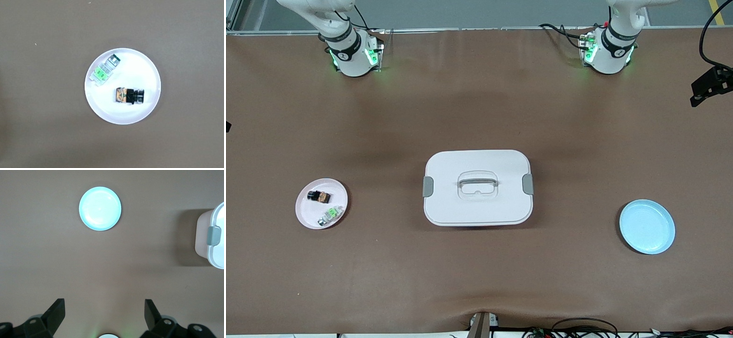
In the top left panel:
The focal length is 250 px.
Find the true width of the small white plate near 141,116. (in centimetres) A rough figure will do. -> About 19 centimetres across.
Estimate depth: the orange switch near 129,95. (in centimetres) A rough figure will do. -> About 59 centimetres from the camera.
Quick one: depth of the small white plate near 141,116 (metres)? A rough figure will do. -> The depth is 0.61 metres.
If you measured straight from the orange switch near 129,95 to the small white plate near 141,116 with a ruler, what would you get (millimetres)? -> That's roughly 60 millimetres.
